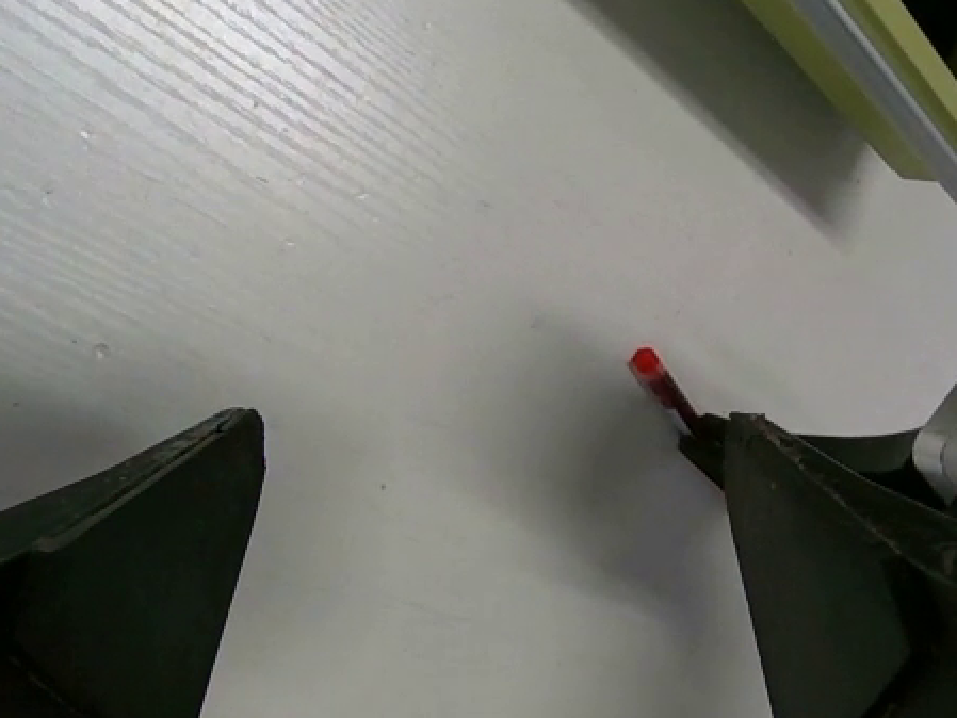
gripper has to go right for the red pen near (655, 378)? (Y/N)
Y
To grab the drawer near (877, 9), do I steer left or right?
Right, I think.
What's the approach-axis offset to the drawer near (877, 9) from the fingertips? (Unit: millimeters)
153 millimeters.
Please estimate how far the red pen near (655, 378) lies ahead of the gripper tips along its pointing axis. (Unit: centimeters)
Close to 11.8 centimeters.
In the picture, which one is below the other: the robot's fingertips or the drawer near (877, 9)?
The robot's fingertips appear below the drawer near (877, 9) in the picture.
